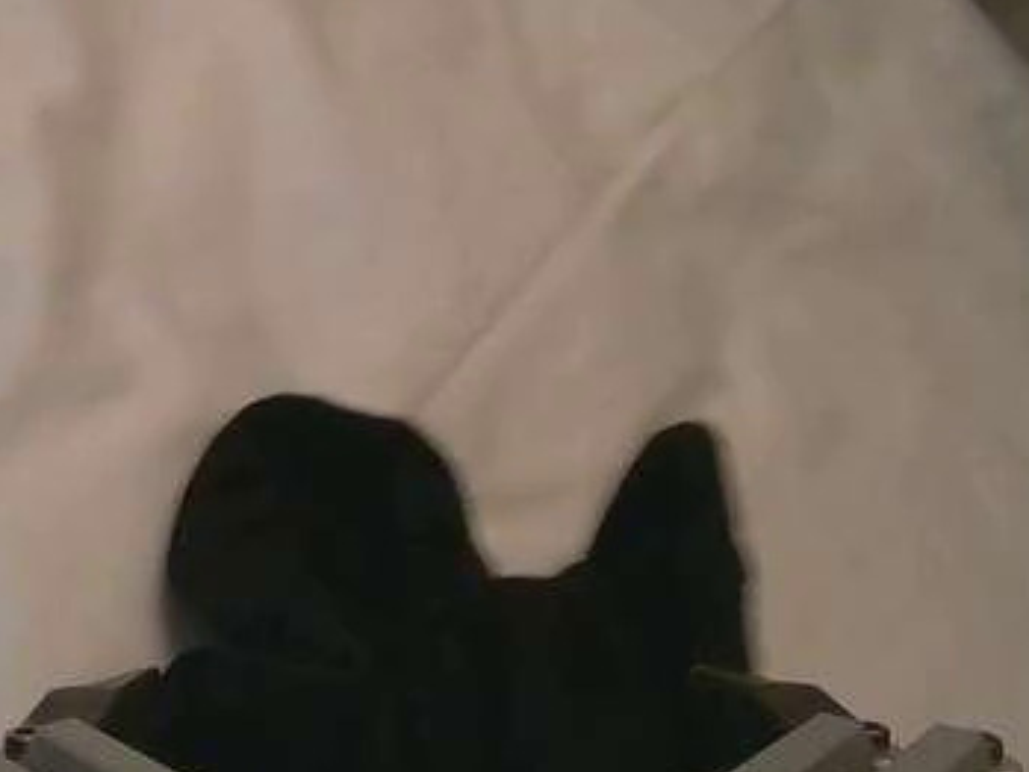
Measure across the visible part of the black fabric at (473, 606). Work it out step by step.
True size ≈ 15.2 cm
Endpoints: (170, 585), (744, 626)
Size in pixels = √((744 - 170)² + (626 - 585)²) = 575 px
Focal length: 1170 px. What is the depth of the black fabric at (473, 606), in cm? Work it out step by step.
Depth = focal length · true size / size in pixels = 1170 · 15.2 / 575 = 30.9 cm
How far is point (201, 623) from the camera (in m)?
0.324
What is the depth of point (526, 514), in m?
0.426
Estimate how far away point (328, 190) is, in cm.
45.4
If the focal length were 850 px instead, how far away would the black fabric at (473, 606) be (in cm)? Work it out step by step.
Depth = focal length · true size / size in pixels = 850 · 15.2 / 575 = 22.5 cm
